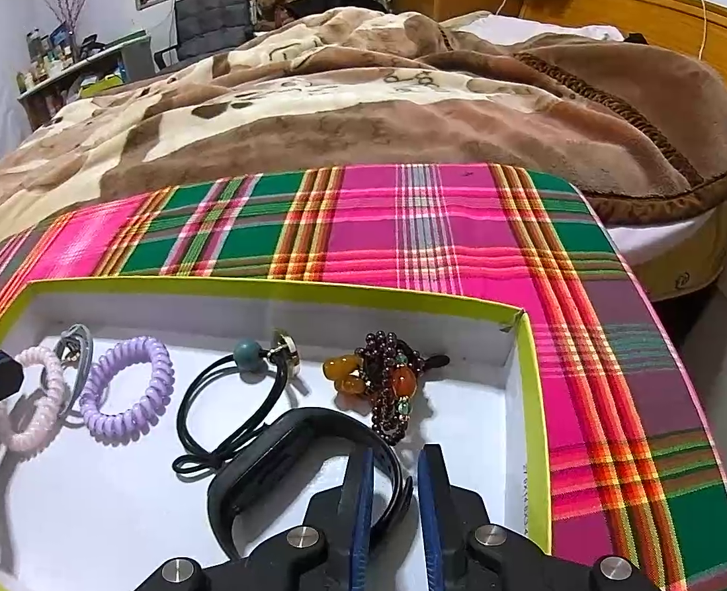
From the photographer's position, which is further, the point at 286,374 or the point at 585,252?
the point at 585,252

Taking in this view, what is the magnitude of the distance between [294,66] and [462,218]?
33.08 inches

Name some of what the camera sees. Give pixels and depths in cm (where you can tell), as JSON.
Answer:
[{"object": "plaid cloth", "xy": [594, 335], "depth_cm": 17.3}, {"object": "black wristband", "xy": [290, 448], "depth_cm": 12.7}, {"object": "teal bead", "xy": [249, 356], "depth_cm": 16.4}, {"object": "purple spiral tie", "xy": [131, 395]}, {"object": "pale pink spiral hair tie", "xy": [42, 415]}]

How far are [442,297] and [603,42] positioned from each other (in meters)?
0.79

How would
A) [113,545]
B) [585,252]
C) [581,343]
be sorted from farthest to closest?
[585,252], [581,343], [113,545]

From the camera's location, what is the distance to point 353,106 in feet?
1.97

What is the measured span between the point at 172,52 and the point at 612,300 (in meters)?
2.60

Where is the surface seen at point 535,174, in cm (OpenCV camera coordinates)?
(13.5, -10.1, 29.7)

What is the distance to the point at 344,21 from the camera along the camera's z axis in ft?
3.53

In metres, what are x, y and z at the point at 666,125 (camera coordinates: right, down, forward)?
(0.472, -0.298, 0.480)

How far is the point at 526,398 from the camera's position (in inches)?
4.92

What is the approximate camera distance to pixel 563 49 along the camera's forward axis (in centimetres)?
64.7

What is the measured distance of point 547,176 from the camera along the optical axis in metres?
0.30

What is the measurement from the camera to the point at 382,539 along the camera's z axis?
113mm

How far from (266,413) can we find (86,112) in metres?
1.37

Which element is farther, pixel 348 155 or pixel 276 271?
pixel 348 155

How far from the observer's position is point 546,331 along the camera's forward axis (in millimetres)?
176

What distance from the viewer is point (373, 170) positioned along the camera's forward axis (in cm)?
30.5
